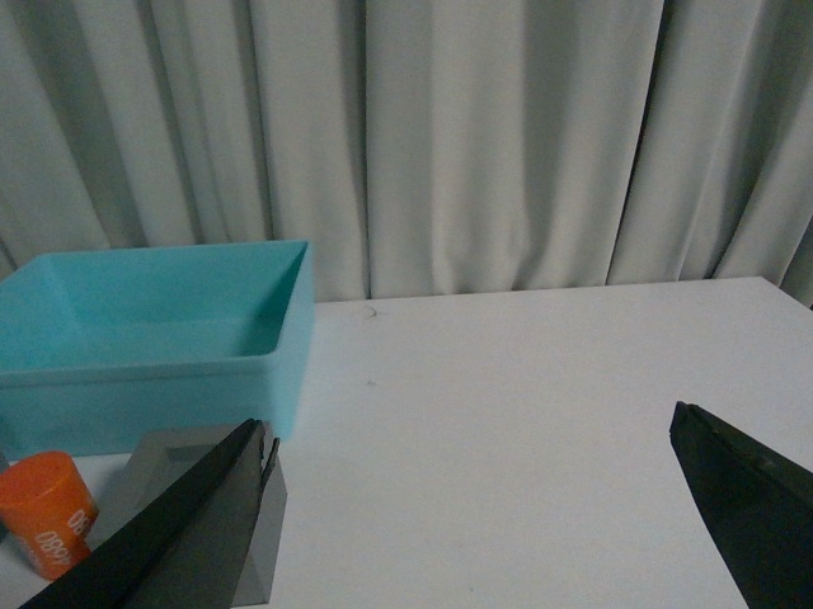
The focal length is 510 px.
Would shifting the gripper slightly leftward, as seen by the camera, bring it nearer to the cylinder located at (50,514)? Yes
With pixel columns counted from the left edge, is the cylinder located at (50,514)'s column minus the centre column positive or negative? Negative
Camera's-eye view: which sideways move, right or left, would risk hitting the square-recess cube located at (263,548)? Left
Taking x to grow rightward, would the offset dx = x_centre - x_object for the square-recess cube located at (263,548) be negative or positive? Positive
